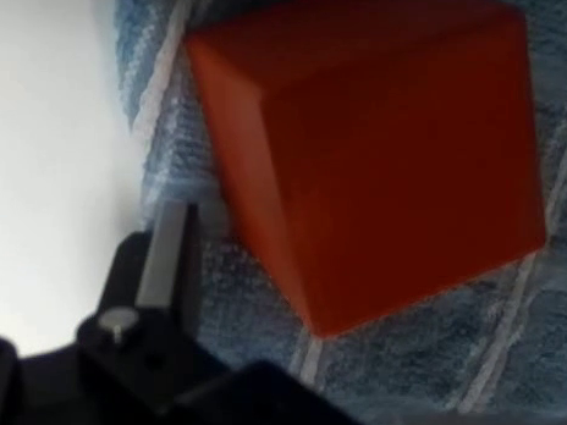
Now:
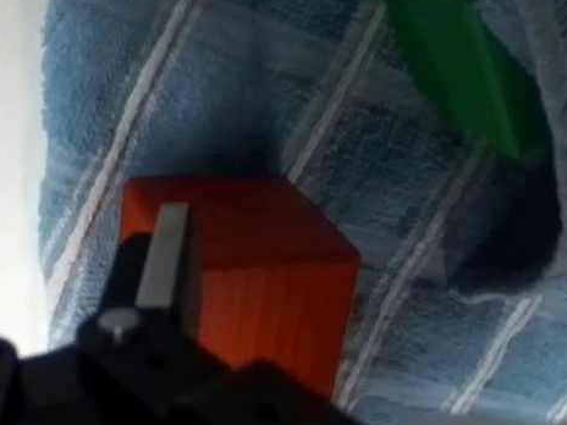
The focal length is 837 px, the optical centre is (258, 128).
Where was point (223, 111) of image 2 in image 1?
out of view
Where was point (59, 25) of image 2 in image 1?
out of view
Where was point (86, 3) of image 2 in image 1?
out of view
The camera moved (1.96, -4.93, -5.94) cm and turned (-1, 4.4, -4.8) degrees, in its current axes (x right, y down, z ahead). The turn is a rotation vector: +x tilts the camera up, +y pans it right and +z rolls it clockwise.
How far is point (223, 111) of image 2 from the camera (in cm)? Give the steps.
In image 1: out of view, so can't triangulate
Depth: about 23.3 cm
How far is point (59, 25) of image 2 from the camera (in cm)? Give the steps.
In image 1: out of view, so can't triangulate
Depth: about 20.1 cm
